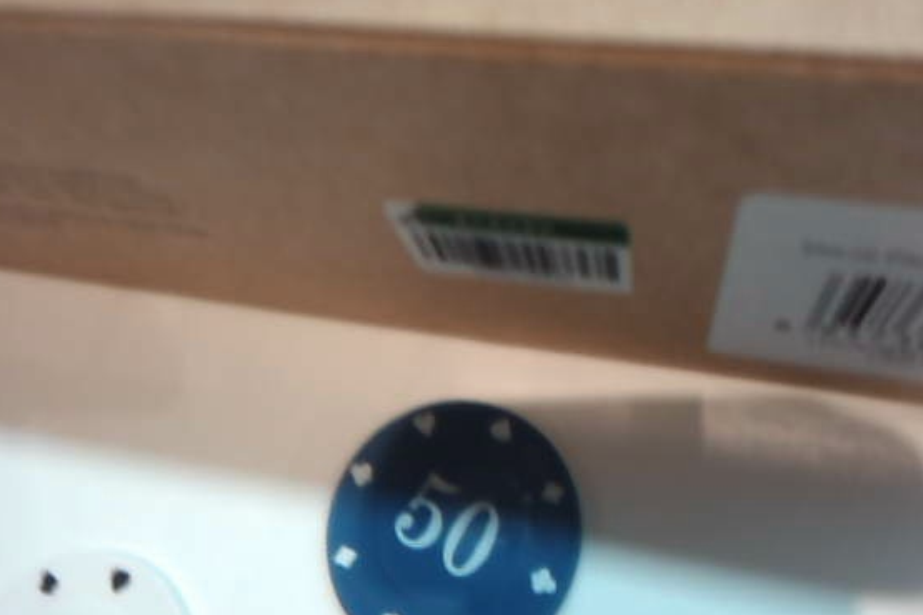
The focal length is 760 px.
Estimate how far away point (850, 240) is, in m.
0.073
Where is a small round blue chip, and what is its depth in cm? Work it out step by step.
Position in the image: (455, 507)
Edges: (329, 527), (580, 538)
Apparent size = sqrt((580 - 329)^2 + (538 - 527)^2) = 251 px
Physical size ≈ 3.8 cm
Depth = focal length * physical size / apparent size = 760 * 3.8 / 251 = 11.5 cm
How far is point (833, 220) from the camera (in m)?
0.071
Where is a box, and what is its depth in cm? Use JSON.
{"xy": [204, 127], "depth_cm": 7.9}
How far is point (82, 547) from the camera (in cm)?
12.2
